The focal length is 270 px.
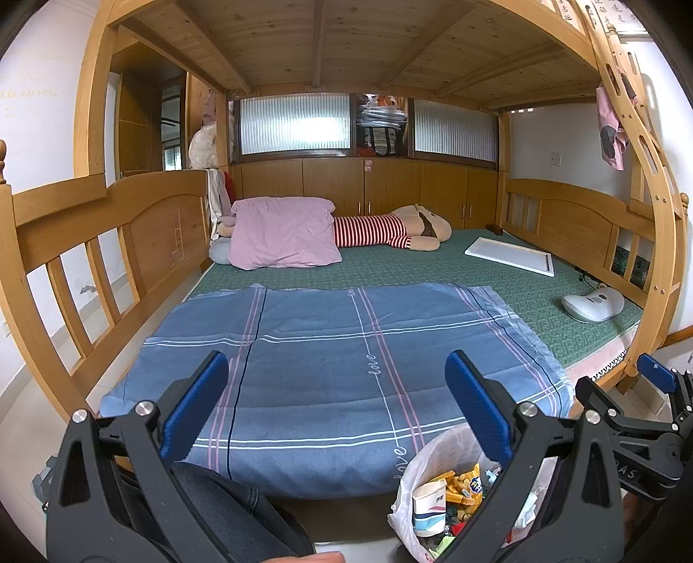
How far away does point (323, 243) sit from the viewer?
118.7cm

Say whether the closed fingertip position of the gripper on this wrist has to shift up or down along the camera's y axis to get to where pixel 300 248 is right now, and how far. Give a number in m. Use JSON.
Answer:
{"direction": "up", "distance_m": 0.166}

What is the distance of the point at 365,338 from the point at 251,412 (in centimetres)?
33.4

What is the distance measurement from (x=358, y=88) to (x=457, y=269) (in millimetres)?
1196

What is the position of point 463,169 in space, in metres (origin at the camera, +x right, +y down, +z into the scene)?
(0.904, -0.770, 1.607)

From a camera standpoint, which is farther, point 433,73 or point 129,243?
point 433,73

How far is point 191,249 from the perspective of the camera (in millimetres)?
1025

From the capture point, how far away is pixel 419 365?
55.2 centimetres

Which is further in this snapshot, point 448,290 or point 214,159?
point 214,159

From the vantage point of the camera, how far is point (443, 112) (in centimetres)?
146.8

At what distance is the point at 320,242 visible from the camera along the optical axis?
46.49 inches

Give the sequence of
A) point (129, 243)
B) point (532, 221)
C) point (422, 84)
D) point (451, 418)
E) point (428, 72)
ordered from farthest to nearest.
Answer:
1. point (532, 221)
2. point (422, 84)
3. point (428, 72)
4. point (129, 243)
5. point (451, 418)

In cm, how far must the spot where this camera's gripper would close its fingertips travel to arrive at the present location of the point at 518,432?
9.4

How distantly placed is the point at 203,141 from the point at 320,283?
1.200m

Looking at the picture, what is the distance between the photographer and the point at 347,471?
1.130 ft

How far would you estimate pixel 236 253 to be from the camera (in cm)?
108.5

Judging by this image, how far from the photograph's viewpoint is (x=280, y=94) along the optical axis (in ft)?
4.194

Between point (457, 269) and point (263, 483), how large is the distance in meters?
1.051

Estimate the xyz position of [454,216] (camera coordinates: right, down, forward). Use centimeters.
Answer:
(85.3, -44.9, 172.7)

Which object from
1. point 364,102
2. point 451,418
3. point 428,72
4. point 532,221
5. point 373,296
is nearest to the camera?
point 451,418

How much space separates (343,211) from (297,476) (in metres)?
1.519

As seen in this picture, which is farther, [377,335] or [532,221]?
[532,221]

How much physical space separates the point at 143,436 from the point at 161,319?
0.917 metres

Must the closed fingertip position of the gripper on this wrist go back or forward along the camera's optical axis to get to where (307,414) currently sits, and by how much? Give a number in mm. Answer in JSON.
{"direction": "forward", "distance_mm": 306}

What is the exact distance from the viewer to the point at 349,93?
142.1 cm

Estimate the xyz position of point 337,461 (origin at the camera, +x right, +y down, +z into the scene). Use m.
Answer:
(0.003, 0.292, 0.355)

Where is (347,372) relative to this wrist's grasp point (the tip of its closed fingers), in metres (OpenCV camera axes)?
(0.025, 0.164, 0.411)
